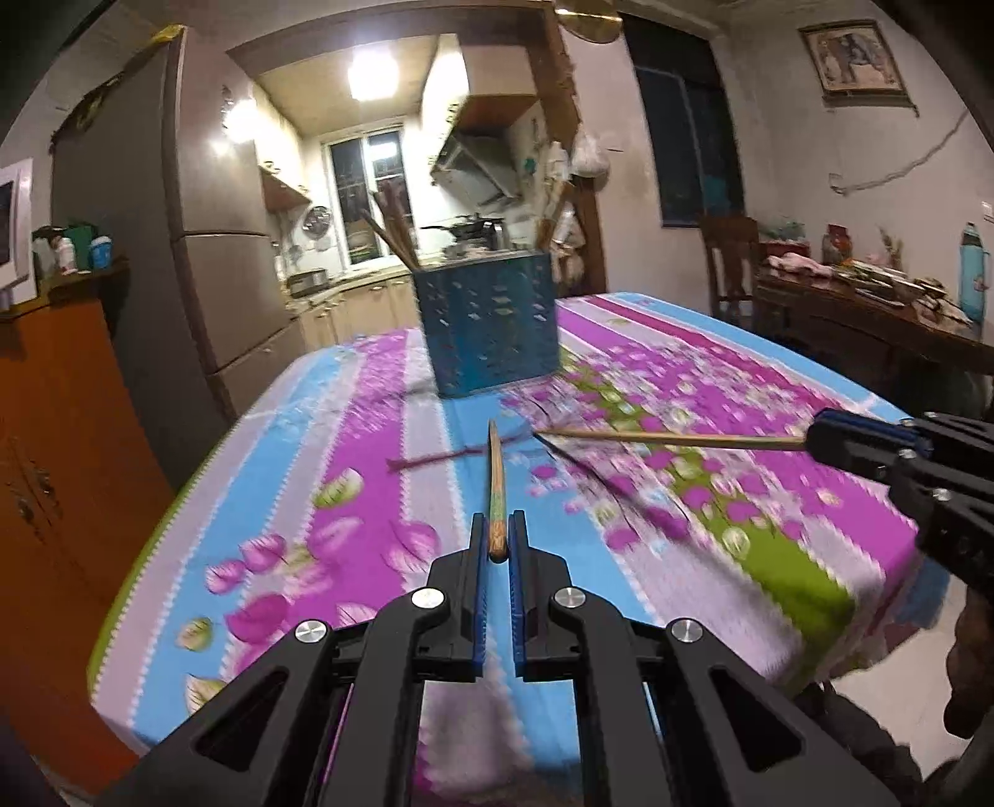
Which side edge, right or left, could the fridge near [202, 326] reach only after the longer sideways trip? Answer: Right.
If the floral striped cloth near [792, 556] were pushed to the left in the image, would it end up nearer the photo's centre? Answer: Yes.
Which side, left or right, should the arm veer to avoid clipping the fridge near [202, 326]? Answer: Right.
